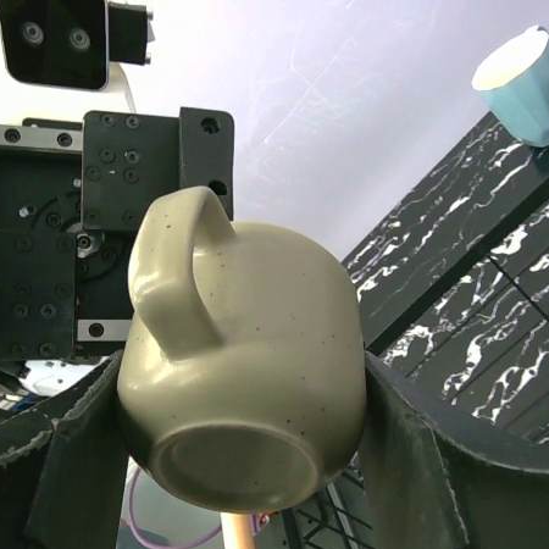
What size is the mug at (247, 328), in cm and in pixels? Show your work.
Actual size ≈ 7.2 cm
Endpoints: (230, 513), (258, 224)
Apparent size = √((258 - 230)² + (513 - 224)²) = 290 px
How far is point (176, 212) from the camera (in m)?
0.098
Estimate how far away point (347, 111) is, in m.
0.701
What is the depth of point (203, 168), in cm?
18.4
